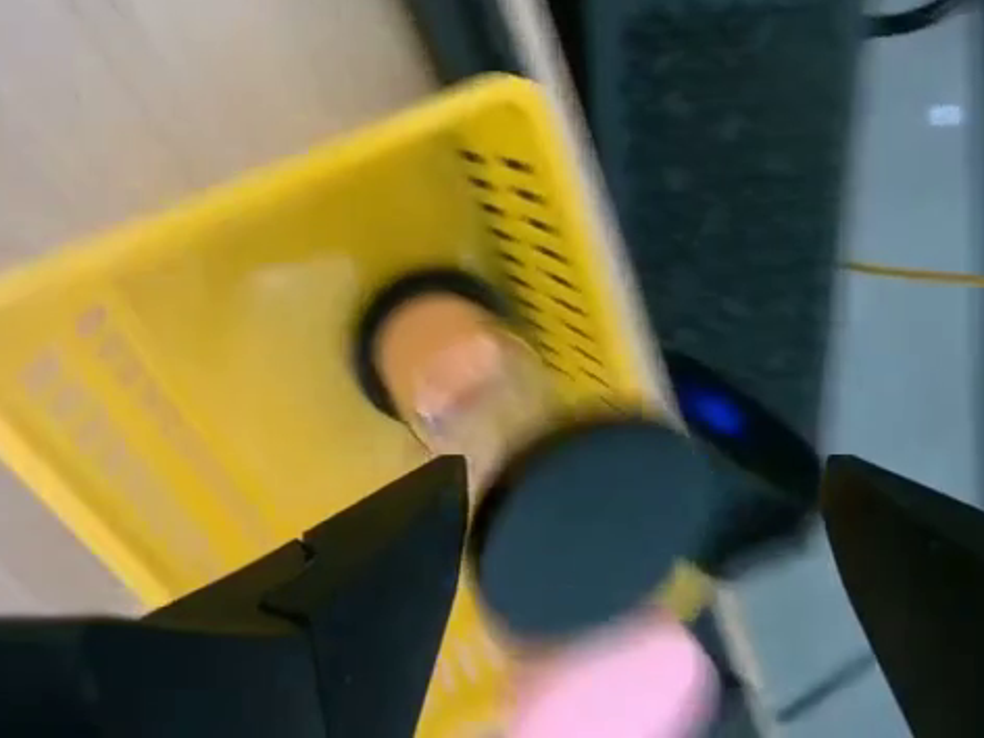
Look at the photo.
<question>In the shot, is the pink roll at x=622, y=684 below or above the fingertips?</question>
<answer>Below.</answer>
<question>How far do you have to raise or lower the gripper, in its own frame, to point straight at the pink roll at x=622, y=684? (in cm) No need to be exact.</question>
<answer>Down 6 cm.</answer>
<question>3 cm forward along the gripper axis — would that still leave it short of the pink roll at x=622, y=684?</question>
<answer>No.</answer>
